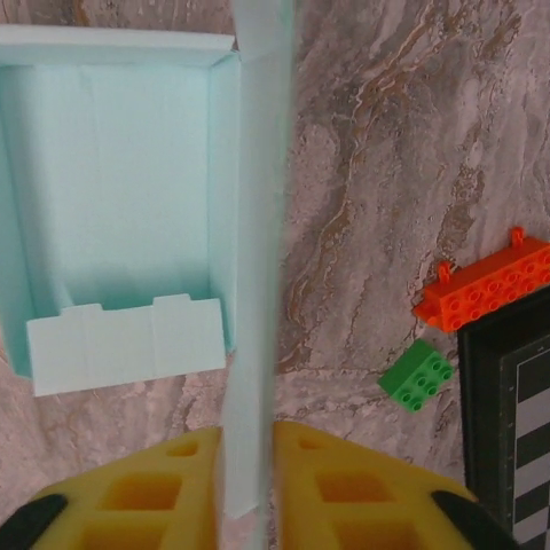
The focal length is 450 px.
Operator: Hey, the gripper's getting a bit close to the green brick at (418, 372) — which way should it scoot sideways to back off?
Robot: left
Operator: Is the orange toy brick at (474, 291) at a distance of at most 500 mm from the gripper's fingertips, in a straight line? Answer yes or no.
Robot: yes
